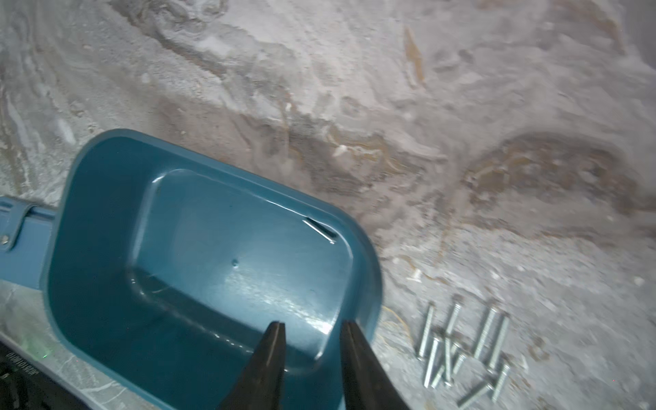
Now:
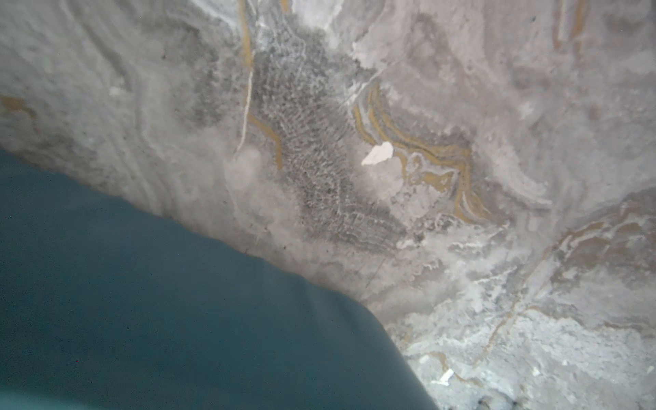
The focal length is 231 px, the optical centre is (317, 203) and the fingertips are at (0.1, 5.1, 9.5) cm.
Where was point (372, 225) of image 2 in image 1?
[344, 182]
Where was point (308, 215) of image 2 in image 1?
[314, 182]
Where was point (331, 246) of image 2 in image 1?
[327, 194]
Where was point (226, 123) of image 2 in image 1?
[280, 152]
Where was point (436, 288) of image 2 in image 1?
[388, 212]
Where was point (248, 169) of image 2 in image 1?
[289, 167]
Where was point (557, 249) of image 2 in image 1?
[465, 181]
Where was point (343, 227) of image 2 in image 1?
[330, 185]
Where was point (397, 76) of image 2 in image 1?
[340, 120]
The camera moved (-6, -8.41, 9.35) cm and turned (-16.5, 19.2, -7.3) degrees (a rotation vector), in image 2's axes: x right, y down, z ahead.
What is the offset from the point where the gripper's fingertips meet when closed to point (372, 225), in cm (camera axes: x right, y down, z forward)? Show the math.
In image 1: (344, 182)
Lens distortion: small
Corrected for the turn = (344, 182) rotated by (16.5, -19.2, 7.3) degrees = (272, 109)
Shift in y = 109 - 225 = -116 px
Pixels from centre = 109 - 203 = -94 px
Depth = (focal length · move down - pixels from centre · move ahead) / shift = (231 · (-8.41) - (-94) · 9.35) / (-116) = (-1942.71 - (-878.9)) / (-116) = -1063.81 / (-116) = 9.2 cm
Right of the camera = (x - centre x) · depth / focal length = (372 - 317) · 9.2 / 231 = 2.2 cm
Down from the camera = (y - centre y) · depth / focal length = (225 - 203) · 9.2 / 231 = 0.9 cm
From the fingertips = (right, down, depth) - fingertips = (2.2, 0.9, 9.2) - (0.1, 5.1, 9.5) = (2.1, -4.2, -0.3) cm
Would closing now pinch that exact spot? no
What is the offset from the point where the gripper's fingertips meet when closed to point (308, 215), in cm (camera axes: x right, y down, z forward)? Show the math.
In image 1: (314, 182)
Lens distortion: small
Corrected for the turn = (314, 182) rotated by (16.5, -19.2, 7.3) degrees = (237, 101)
Shift in y = 101 - 215 = -114 px
Pixels from centre = 101 - 203 = -102 px
Depth = (focal length · move down - pixels from centre · move ahead) / shift = (231 · (-8.41) - (-102) · 9.35) / (-114) = (-1942.71 - (-953.7)) / (-114) = -989.01 / (-114) = 8.7 cm
Right of the camera = (x - centre x) · depth / focal length = (308 - 317) · 8.7 / 231 = -0.3 cm
Down from the camera = (y - centre y) · depth / focal length = (215 - 203) · 8.7 / 231 = 0.5 cm
From the fingertips = (right, down, depth) - fingertips = (-0.3, 0.5, 8.7) - (0.1, 5.1, 9.5) = (-0.4, -4.6, -0.8) cm
Would closing now pinch that exact spot? no
